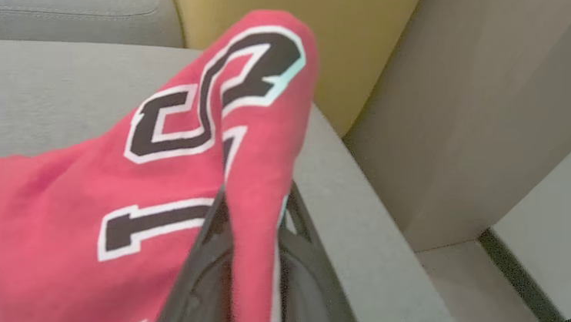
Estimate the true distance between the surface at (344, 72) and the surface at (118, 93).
Estimated: 355 mm.

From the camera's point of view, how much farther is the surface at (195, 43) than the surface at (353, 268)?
About 276 mm further away.

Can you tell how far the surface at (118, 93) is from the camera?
Roughly 295 mm from the viewpoint.

